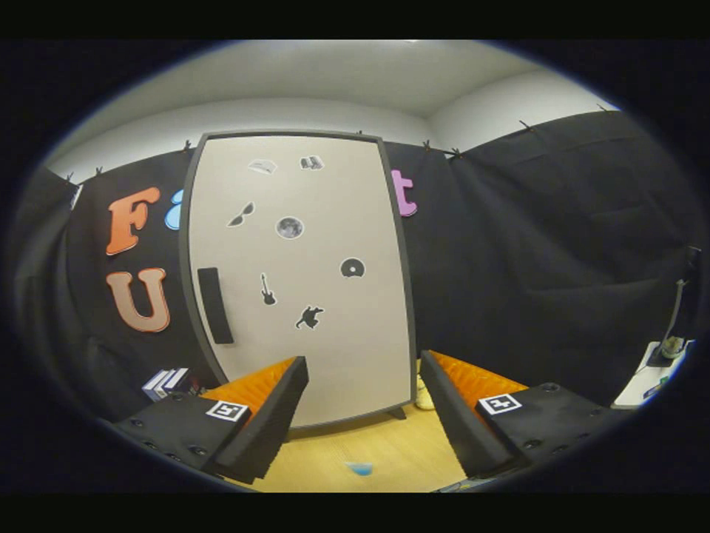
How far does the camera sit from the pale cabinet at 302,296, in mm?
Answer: 385 mm
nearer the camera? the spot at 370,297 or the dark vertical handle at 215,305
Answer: the dark vertical handle at 215,305
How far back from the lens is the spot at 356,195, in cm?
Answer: 44.5 cm
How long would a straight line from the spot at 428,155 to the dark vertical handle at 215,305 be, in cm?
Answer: 148.9 cm
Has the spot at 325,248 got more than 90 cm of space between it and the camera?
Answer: no
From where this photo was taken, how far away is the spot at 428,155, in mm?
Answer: 1322 mm
